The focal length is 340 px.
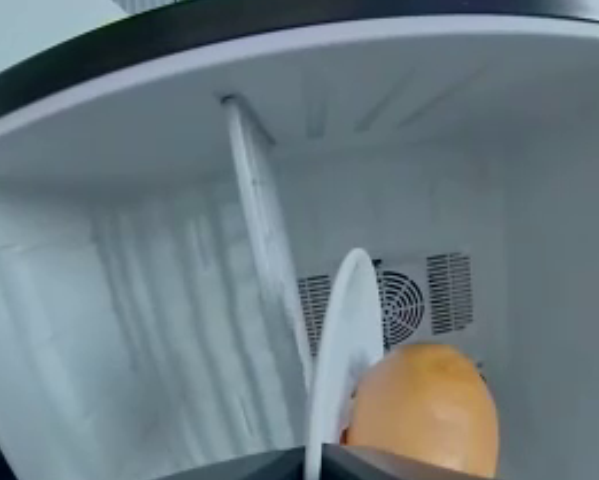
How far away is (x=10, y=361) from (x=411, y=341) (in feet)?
1.09

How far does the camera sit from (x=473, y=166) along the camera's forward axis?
31.0 centimetres

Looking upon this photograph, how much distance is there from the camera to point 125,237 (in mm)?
304

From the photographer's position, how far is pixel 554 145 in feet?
0.71

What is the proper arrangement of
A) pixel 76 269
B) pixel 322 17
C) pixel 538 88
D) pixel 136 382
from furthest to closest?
pixel 136 382 → pixel 76 269 → pixel 538 88 → pixel 322 17

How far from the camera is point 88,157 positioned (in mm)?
184

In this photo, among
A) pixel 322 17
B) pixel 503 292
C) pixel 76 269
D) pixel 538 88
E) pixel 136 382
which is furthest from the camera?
pixel 503 292

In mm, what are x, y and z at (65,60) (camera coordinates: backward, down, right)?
(-114, -70, -90)

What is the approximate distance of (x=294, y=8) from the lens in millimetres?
110

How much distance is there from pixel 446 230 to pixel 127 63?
0.969 ft

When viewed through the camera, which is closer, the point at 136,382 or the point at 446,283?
the point at 136,382

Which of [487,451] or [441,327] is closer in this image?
[487,451]

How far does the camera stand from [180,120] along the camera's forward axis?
0.17m

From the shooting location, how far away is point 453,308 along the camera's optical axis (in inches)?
12.97

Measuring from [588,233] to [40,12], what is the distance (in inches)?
21.01

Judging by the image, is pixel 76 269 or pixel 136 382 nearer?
pixel 76 269

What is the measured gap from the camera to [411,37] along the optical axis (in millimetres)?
113

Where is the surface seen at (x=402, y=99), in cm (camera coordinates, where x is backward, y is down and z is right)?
(-19.3, -8.3, 6.0)

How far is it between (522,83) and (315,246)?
21.7 cm

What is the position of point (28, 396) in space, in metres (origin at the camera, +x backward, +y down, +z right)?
(-0.168, 0.090, -0.165)

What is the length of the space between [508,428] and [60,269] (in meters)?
0.46

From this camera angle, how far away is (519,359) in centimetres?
30.5

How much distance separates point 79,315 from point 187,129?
16.3 cm
